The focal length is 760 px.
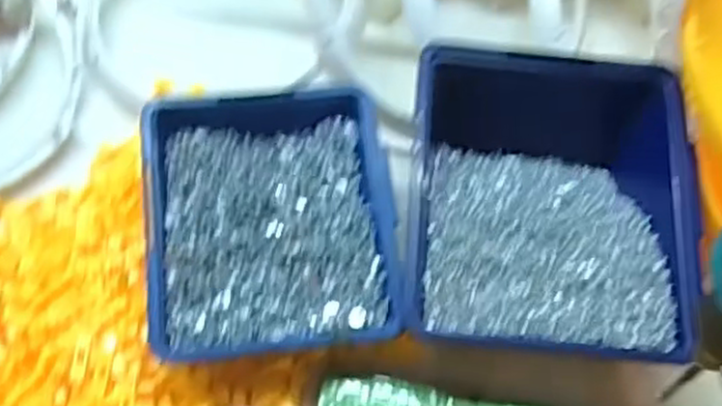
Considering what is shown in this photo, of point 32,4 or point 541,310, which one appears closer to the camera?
point 541,310

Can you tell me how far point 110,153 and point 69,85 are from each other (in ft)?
0.203

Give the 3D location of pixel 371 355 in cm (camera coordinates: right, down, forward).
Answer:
(0.5, 7.9, 39.9)

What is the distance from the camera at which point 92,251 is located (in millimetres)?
405

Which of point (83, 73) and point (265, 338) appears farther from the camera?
point (83, 73)

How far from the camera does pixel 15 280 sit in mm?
394

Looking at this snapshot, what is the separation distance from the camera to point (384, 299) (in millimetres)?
371

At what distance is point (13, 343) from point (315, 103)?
7.71 inches

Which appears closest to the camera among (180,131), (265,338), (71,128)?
(265,338)

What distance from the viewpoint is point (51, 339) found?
14.89 inches

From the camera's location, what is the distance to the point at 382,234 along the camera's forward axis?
0.382 metres

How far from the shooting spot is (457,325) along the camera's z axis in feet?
1.195

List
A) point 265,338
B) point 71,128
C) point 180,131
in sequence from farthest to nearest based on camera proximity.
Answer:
point 71,128, point 180,131, point 265,338

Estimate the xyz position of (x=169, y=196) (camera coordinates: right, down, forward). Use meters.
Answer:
(-0.097, -0.003, 0.387)

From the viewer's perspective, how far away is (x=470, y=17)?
0.538 m

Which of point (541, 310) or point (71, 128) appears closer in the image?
point (541, 310)

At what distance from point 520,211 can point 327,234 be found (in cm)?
10.3

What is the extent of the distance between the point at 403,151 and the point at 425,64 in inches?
2.01

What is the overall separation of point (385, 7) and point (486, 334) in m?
0.248

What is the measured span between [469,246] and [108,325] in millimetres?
185

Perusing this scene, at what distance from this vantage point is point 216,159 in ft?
1.328

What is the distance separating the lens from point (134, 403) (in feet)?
1.193

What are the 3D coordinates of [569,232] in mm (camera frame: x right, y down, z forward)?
(108, 15, 396)
